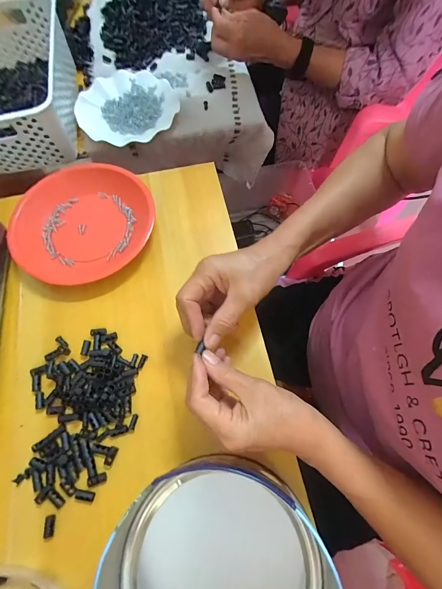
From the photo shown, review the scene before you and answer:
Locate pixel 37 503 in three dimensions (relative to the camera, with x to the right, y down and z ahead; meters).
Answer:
(-0.187, 0.212, 0.289)

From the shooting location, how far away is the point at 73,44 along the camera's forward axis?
1.989 ft

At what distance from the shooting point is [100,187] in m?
0.434

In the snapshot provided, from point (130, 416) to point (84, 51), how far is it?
2.393ft

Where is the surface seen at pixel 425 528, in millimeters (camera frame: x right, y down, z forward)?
(166, 190, 230)

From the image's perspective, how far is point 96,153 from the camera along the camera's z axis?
53.8cm

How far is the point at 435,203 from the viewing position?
19.3 centimetres

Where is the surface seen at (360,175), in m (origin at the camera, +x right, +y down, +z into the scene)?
(0.161, -0.138, 0.328)

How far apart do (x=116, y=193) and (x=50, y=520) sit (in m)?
0.409

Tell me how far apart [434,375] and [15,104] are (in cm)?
73.7

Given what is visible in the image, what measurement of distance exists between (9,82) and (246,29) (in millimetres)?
447

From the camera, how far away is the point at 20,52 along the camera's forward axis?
0.578m

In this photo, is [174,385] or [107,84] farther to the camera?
[107,84]

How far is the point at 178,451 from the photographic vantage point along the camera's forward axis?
1.039 feet

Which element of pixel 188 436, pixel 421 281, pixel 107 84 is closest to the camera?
pixel 421 281

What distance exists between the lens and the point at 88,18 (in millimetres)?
629

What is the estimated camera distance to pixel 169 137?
0.522 metres

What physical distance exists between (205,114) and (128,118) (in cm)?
14.6

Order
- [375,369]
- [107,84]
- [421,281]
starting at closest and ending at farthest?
[421,281]
[375,369]
[107,84]

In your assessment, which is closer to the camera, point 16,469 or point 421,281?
point 421,281

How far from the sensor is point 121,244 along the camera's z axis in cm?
40.1

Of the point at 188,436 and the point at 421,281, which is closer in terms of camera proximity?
the point at 421,281

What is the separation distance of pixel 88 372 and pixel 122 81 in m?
0.561
